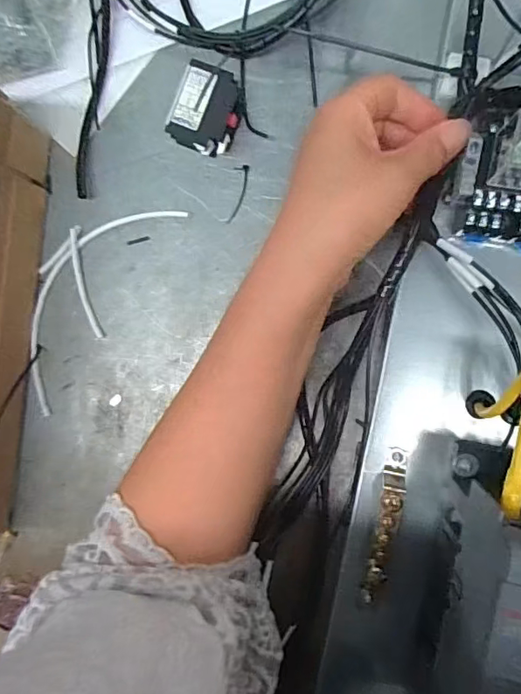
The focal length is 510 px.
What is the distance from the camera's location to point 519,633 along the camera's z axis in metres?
0.21

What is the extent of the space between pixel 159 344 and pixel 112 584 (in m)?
0.15

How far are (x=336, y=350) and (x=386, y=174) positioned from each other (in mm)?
122

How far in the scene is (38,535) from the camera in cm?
37.1

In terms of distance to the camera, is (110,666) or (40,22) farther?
(40,22)

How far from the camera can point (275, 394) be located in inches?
10.68

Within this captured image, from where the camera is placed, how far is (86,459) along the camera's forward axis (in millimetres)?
362

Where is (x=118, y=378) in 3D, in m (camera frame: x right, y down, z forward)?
(-0.099, 0.022, 0.356)

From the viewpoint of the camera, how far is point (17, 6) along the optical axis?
1.095 ft

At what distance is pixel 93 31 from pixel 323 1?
15.4 cm

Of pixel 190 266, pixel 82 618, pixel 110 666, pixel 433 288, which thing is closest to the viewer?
pixel 110 666

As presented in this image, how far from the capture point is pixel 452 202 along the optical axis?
0.31 m

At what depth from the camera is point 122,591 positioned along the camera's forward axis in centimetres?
25.4

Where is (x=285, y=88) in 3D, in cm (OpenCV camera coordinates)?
(1.6, -16.9, 33.4)

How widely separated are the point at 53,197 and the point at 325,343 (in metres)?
0.22

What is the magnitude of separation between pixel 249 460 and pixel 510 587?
5.16 inches

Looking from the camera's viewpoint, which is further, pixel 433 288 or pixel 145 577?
pixel 433 288

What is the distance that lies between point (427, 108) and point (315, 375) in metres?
0.17

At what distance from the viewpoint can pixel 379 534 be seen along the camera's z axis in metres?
0.31

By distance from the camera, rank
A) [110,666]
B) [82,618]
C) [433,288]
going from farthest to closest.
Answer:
[433,288] > [82,618] > [110,666]

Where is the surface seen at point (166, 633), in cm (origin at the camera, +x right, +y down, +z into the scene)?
(-4.1, 12.6, 22.6)

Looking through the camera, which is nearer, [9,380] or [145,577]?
[145,577]

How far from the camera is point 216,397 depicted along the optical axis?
10.34 inches
